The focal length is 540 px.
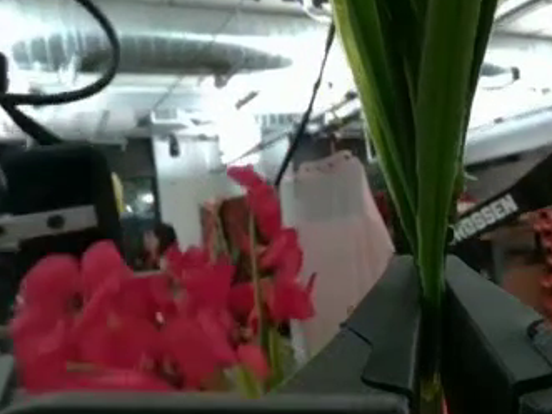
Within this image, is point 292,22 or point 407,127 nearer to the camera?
point 407,127

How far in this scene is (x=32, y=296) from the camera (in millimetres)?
170

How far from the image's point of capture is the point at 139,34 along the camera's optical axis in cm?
397.8

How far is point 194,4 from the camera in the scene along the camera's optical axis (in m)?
4.16

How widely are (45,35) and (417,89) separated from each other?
4.28 metres

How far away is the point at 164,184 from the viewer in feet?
16.06

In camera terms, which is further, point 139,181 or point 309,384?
point 139,181

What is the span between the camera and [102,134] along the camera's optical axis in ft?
15.66

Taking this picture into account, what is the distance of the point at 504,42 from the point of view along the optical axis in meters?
4.99

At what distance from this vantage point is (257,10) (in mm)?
4281

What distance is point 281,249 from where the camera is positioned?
0.23 m

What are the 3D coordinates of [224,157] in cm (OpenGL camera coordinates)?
(-44.6, 44.9, -507.7)

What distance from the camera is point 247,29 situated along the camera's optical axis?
4273 millimetres

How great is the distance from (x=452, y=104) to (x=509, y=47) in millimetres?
5624

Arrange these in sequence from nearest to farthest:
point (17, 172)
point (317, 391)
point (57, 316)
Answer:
1. point (317, 391)
2. point (57, 316)
3. point (17, 172)

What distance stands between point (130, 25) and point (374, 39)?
4.19 metres

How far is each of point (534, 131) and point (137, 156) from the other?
3.78m

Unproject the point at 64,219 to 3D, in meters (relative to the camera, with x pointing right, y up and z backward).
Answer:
(-0.086, -0.005, -0.244)

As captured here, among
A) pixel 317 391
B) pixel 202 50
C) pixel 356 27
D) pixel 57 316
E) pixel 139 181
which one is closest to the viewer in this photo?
pixel 317 391

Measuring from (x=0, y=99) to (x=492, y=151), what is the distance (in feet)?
17.93

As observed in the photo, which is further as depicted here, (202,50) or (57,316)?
(202,50)

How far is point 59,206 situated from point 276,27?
434.0cm

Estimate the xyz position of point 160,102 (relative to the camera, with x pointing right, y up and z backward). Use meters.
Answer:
(-0.964, 0.902, -4.903)
